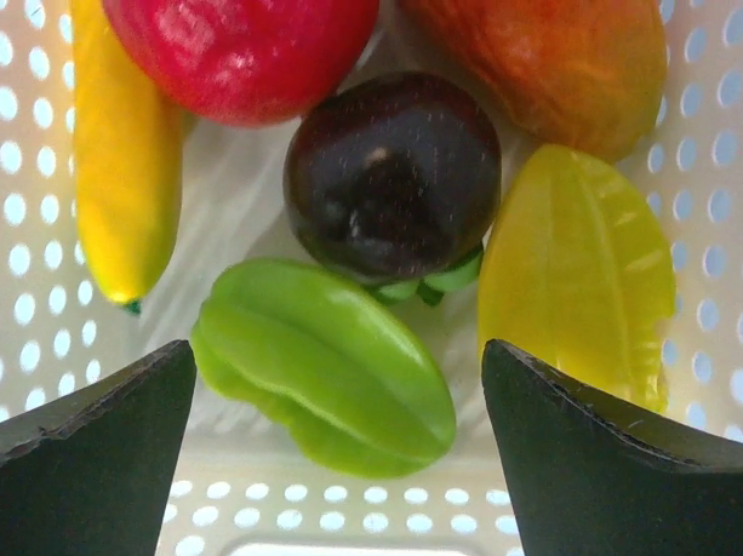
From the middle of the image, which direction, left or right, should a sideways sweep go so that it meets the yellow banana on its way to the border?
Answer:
left
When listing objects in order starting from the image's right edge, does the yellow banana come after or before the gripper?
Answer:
after
